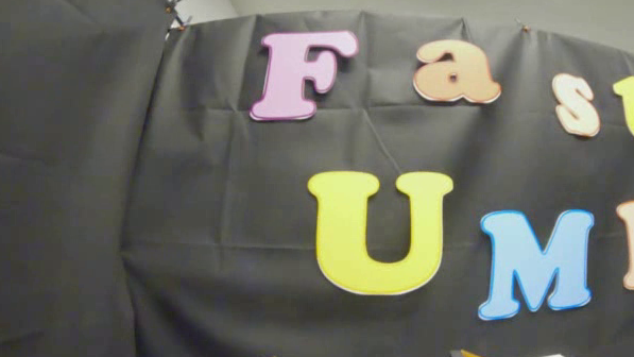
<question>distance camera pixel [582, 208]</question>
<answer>The estimated depth of pixel [582, 208] from the camera is 74.5 cm.</answer>
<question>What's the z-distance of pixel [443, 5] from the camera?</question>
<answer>Measured from the camera, pixel [443, 5] is 198.7 cm away.</answer>
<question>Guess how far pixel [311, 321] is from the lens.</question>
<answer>As far as I can tell, pixel [311, 321] is 72.4 cm from the camera.</answer>
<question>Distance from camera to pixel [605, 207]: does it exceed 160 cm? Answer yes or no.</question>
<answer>No</answer>
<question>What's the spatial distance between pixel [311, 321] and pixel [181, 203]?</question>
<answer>Pixel [311, 321] and pixel [181, 203] sit about 46.4 cm from each other.</answer>
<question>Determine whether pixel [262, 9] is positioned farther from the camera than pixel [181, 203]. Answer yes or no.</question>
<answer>Yes</answer>
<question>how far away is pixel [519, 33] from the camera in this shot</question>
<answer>The camera depth at pixel [519, 33] is 90.7 cm.</answer>
